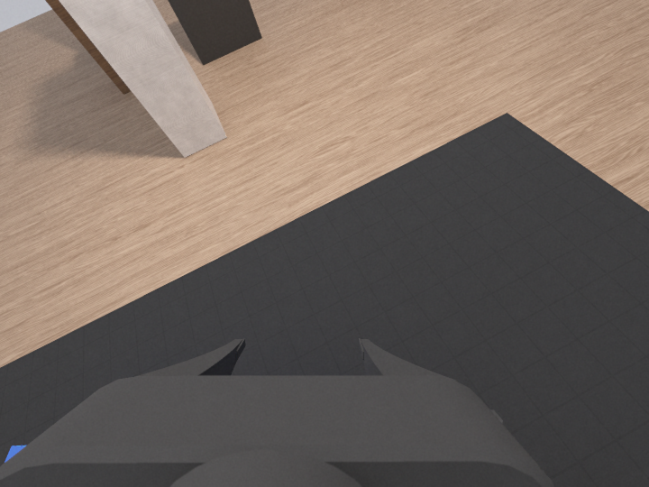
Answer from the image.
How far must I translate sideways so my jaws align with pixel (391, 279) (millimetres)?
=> 62 millimeters to the right
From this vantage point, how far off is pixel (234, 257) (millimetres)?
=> Approximately 265 millimeters
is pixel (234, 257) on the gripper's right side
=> Nope
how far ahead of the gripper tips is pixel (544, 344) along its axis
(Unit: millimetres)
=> Approximately 19 millimeters
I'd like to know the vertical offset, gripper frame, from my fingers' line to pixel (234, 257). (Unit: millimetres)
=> 31 millimeters up
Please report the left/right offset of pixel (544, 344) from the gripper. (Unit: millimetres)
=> 146 millimeters to the right
